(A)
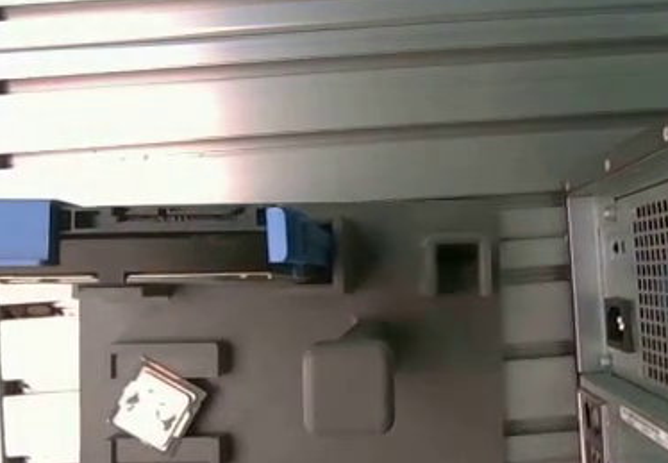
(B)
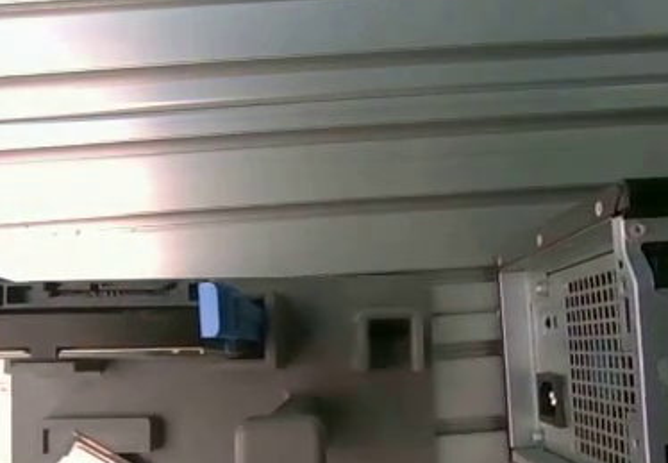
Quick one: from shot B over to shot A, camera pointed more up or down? Down
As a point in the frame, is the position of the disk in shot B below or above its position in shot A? Below
